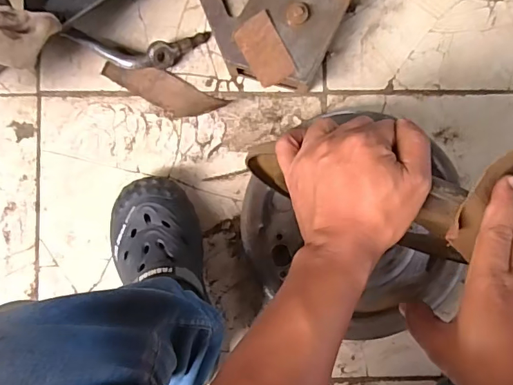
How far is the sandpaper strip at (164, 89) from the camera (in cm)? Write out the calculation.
Edge pixels: (107, 62), (207, 112)
Actual size ≈ 15.9 cm
Size in pixels = √((207 - 107)² + (112 - 62)²) = 112 px
Focal length ≈ 460 px
Distance from the camera = focal length · actual size / size in pixels = 460 · 15.9 / 112 = 65.3 cm
